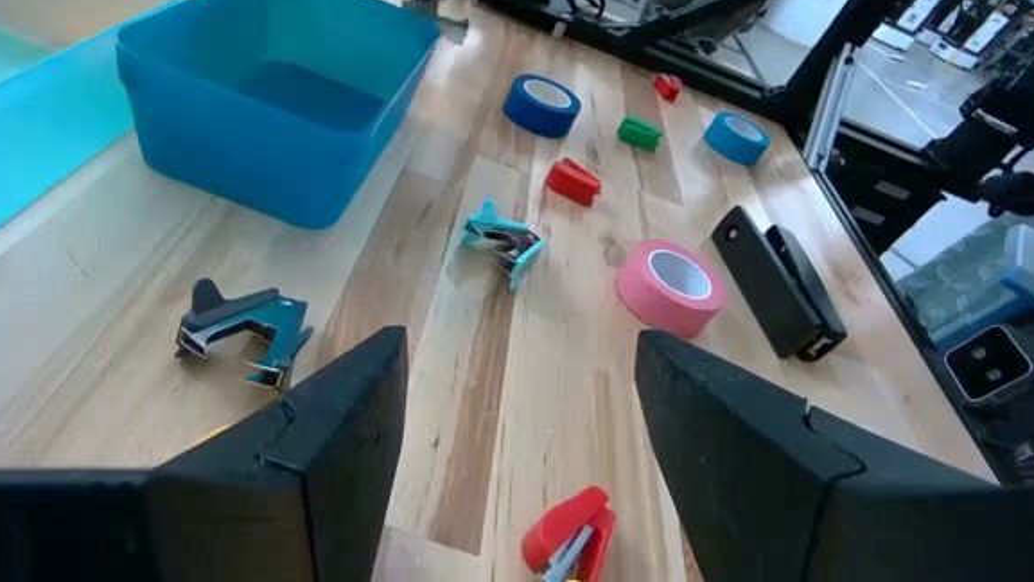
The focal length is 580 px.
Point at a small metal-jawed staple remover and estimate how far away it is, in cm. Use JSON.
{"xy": [262, 313], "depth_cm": 24.4}
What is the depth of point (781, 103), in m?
0.719
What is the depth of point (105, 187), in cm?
28.7
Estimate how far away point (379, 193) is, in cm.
35.8
